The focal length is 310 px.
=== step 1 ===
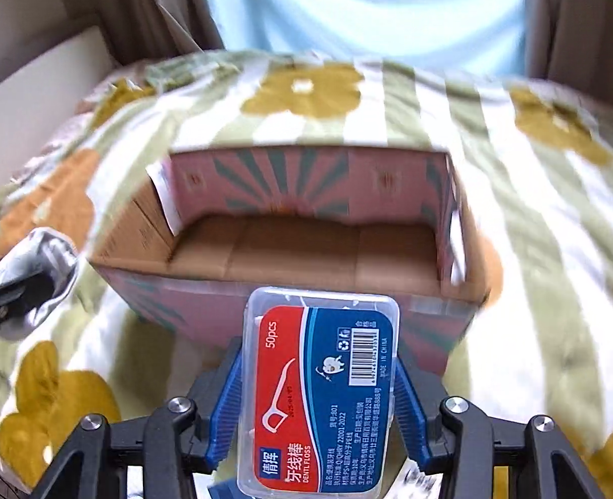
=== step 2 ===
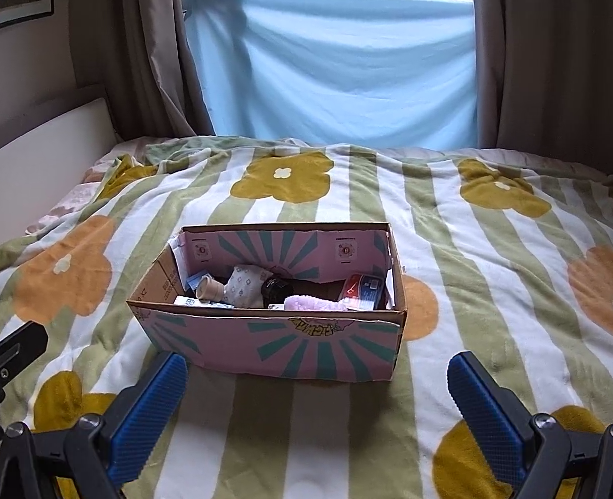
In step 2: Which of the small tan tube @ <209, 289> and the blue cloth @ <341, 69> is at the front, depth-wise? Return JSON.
{"answer": "small tan tube"}
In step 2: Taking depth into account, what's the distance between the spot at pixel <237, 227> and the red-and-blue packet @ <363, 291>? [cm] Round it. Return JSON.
{"answer_cm": 20}
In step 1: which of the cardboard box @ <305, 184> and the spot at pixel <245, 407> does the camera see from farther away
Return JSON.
{"answer": "cardboard box @ <305, 184>"}
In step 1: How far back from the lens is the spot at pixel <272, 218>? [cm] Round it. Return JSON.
{"answer_cm": 35}
